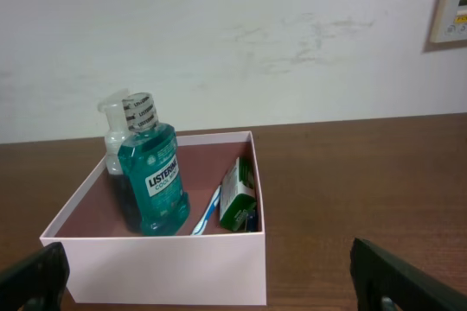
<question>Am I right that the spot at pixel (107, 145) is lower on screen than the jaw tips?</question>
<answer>No.</answer>
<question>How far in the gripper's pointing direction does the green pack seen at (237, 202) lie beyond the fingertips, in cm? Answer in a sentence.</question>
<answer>Only counting the approach direction, the green pack seen at (237, 202) is forward of the fingertip plane by 19.8 cm.</answer>
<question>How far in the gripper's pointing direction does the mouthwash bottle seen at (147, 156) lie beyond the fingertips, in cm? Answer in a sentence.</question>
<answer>Only counting the approach direction, the mouthwash bottle seen at (147, 156) is forward of the fingertip plane by 19.0 cm.</answer>
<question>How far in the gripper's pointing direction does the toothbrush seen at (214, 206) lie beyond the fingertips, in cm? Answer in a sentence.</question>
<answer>Only counting the approach direction, the toothbrush seen at (214, 206) is forward of the fingertip plane by 25.1 cm.</answer>
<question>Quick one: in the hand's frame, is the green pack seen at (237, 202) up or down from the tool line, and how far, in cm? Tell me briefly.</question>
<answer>It's 11.2 cm down in the gripper's frame.</answer>
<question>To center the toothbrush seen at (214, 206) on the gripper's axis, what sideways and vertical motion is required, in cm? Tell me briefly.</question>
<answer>It's 1.7 cm to the right and 15.4 cm down.</answer>
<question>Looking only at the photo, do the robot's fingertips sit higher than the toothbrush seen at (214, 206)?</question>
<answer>No.</answer>
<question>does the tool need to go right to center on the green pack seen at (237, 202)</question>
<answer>yes</answer>
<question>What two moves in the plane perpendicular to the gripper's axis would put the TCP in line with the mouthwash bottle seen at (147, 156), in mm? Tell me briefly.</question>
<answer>You'd move 57 mm to the left and 51 mm down.</answer>
